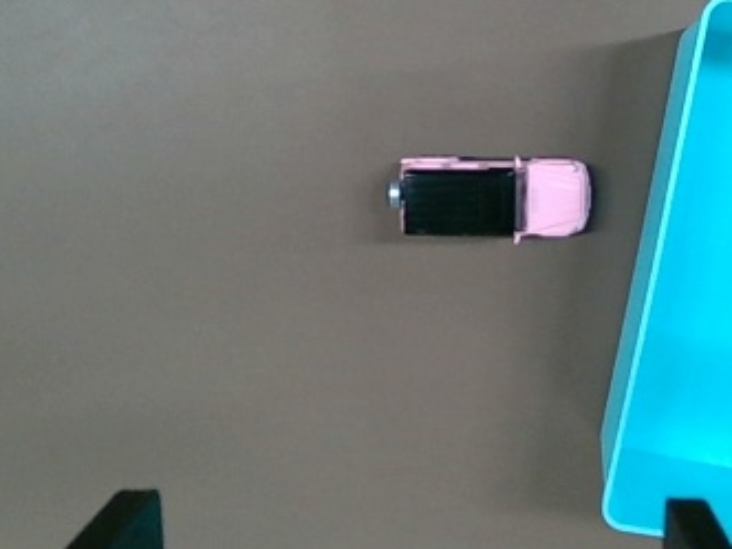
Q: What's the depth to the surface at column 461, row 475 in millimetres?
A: 626mm
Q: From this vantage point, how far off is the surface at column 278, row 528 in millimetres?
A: 656mm
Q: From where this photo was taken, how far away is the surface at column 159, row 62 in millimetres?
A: 594mm
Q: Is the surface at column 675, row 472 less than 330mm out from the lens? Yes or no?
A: No
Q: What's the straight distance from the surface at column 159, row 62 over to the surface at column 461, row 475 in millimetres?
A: 359mm
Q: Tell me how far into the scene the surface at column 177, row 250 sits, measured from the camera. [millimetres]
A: 622mm
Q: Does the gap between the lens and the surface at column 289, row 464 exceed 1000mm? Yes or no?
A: No
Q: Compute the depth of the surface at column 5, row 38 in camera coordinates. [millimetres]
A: 607mm
